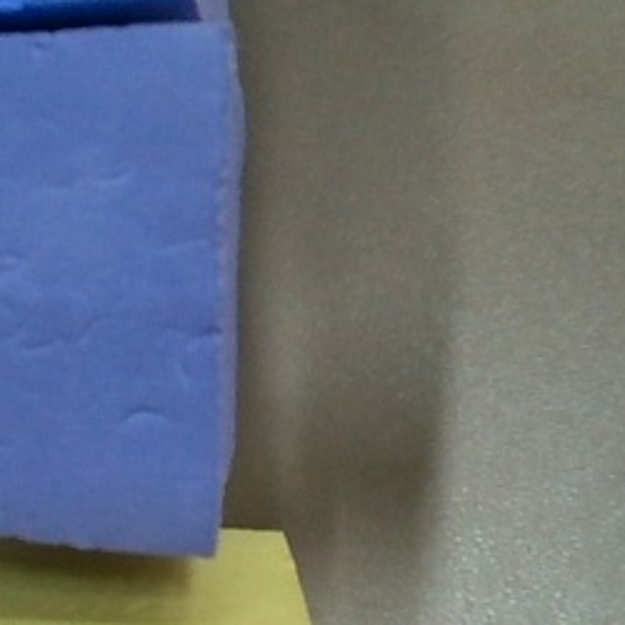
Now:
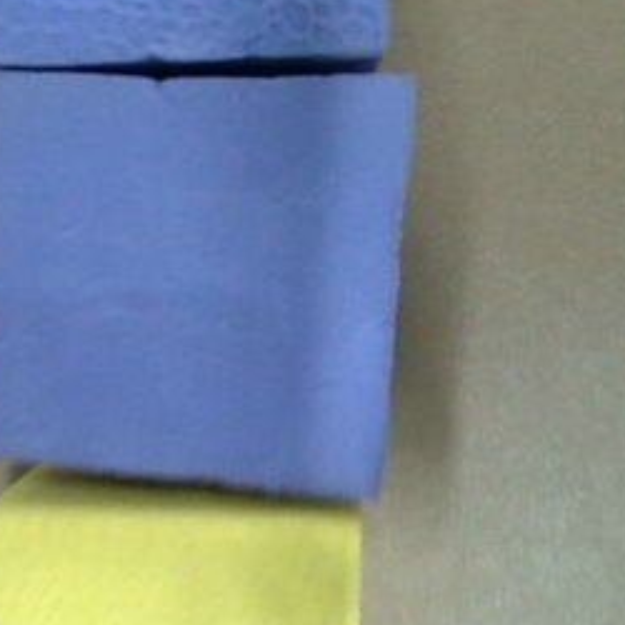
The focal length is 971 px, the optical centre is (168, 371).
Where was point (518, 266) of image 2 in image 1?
[406, 266]
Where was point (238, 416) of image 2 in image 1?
[37, 454]
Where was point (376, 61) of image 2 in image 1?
[180, 5]
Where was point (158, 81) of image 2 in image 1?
out of view
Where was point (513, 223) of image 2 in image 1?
[398, 217]
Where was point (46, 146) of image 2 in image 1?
out of view
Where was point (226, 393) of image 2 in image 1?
[20, 427]
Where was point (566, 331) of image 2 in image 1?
[464, 339]
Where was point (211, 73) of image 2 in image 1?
out of view
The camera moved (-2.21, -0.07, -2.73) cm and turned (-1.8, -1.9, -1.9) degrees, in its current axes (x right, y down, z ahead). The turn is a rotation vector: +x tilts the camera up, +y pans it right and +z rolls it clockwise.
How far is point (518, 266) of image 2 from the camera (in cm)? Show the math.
In image 1: (406, 266)
Lens distortion: small
Corrected for the turn = (406, 266) rotated by (1.8, 1.9, 1.9) degrees = (445, 243)
Parallax in x = 445 - 518 = -73 px
Pixels from centre = 445 - 168 = 277 px
Depth = (focal length · move right - pixels from centre · move ahead) / parallax = (971 · (-2.21) - 277 · (-2.73)) / (-73) = (-2145.91 - (-756.21)) / (-73) = -1389.7 / (-73) = 19.0 cm
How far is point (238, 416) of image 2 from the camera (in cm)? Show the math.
In image 1: (37, 454)
Lens distortion: small
Corrected for the turn = (37, 454) rotated by (1.8, 1.9, 1.9) degrees = (68, 419)
Parallax in x = 68 - 238 = -170 px
Pixels from centre = 68 - 168 = -100 px
Depth = (focal length · move right - pixels from centre · move ahead) / parallax = (971 · (-2.21) - (-100) · (-2.73)) / (-170) = (-2145.91 - 273) / (-170) = -2418.91 / (-170) = 14.2 cm
